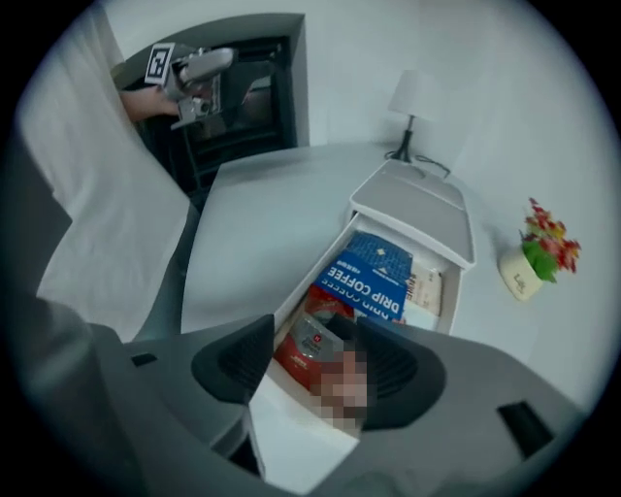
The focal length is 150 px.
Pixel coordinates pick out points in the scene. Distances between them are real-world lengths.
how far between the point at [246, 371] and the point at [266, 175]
Close to 48.9 cm.
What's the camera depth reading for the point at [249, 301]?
I'd say 19.4 cm.
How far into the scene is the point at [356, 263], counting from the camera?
About 17.2 cm.
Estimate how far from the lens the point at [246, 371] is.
I'd say 6.0 cm.
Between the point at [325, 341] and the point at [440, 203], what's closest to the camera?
The point at [325, 341] is nearer the lens.
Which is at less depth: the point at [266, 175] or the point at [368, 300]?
The point at [368, 300] is nearer the lens.
